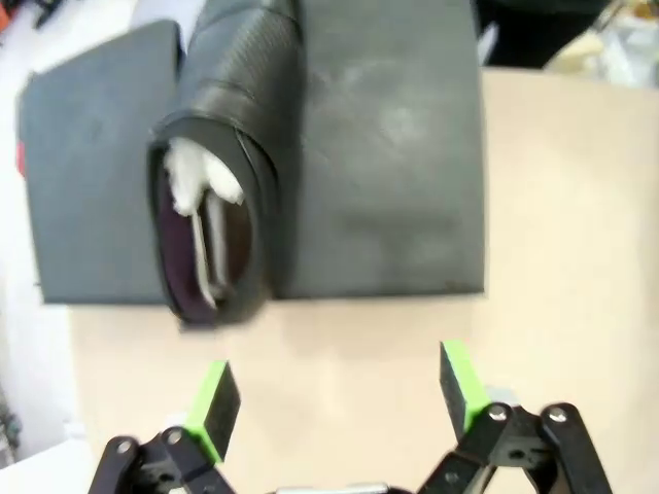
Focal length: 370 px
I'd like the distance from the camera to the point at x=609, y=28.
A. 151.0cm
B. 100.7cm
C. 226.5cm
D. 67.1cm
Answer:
B.
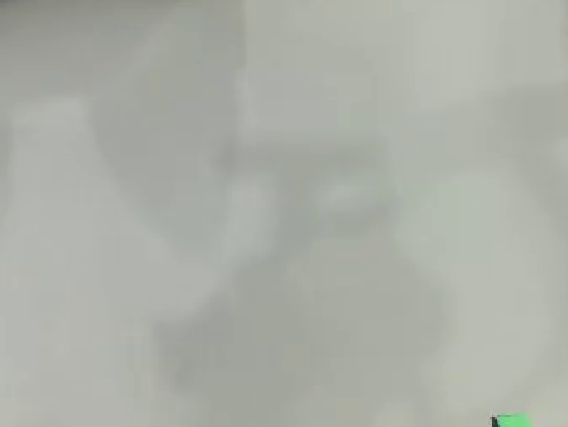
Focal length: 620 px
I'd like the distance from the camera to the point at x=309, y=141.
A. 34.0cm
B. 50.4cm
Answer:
A.
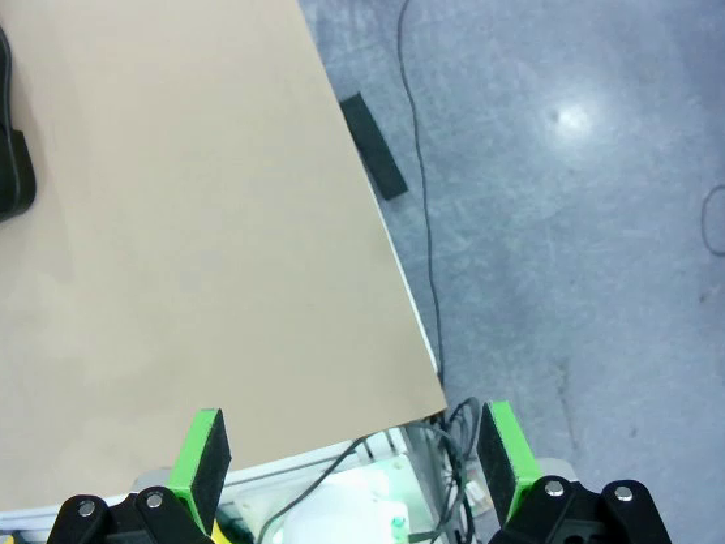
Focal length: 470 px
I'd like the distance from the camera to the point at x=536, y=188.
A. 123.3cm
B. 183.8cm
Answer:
A.
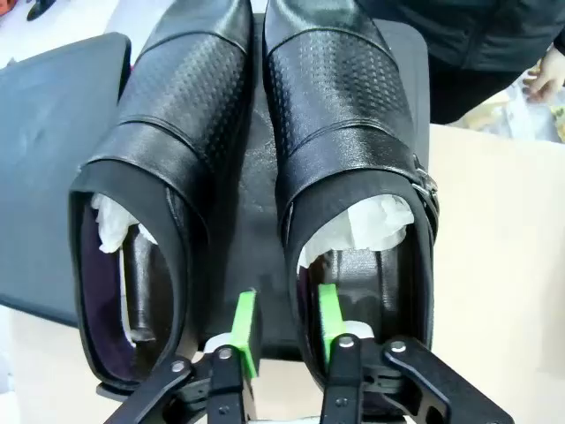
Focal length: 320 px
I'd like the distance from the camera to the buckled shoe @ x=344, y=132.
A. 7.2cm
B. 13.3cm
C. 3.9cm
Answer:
B.
